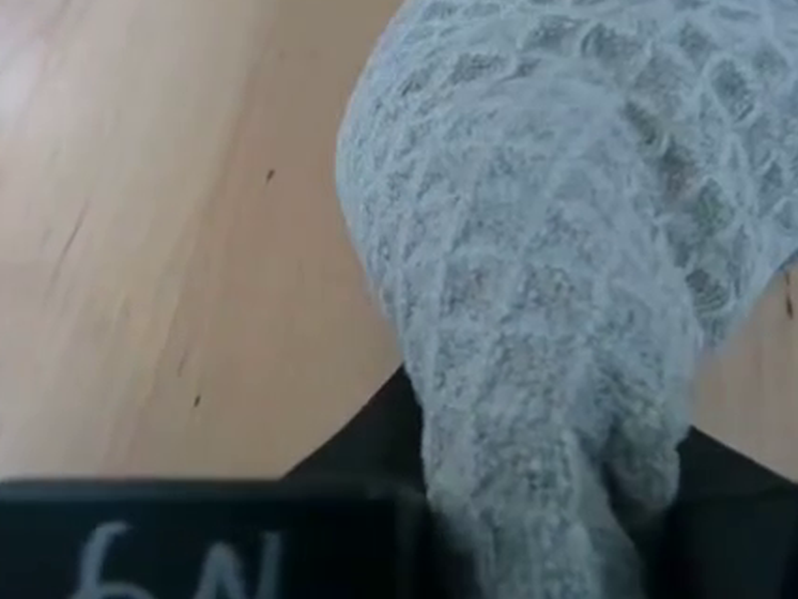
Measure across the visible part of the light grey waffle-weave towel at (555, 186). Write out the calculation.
Physical size ~ 6.7 cm
Edges: (360, 81), (757, 294)
Size in the image = sqrt((757 - 360)**2 + (294 - 81)**2) = 451 px
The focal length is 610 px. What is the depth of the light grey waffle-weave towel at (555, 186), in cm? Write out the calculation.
Depth = focal length * physical size / size in the image = 610 * 6.7 / 451 = 9.1 cm
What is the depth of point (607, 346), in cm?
6.7
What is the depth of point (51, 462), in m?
0.093
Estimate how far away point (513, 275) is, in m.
0.071
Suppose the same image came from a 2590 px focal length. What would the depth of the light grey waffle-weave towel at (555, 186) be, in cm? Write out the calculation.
Depth = focal length * physical size / size in the image = 2590 * 6.7 / 451 = 38.5 cm
